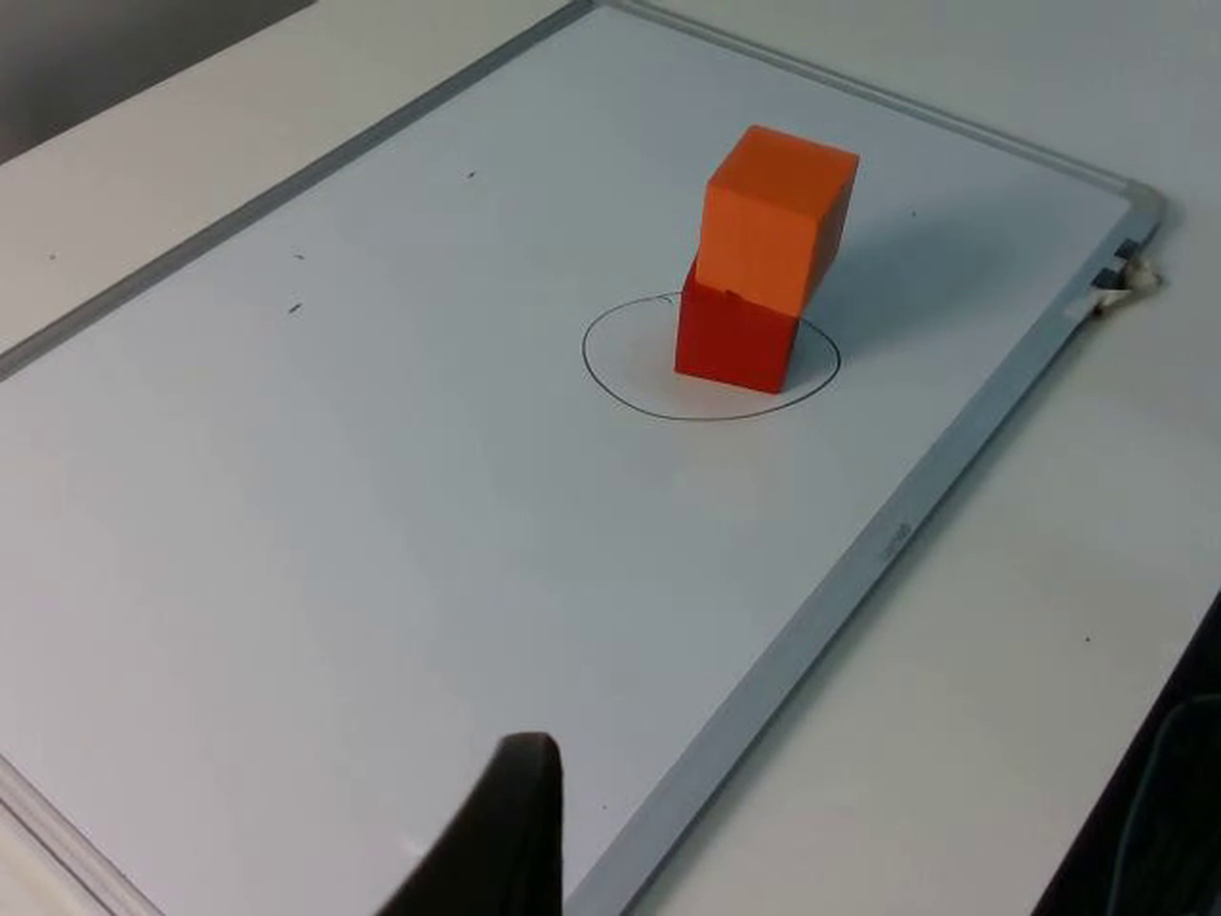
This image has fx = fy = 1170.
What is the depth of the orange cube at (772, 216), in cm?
48.2
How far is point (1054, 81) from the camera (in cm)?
72.2
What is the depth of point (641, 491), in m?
0.498
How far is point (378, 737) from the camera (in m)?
0.420
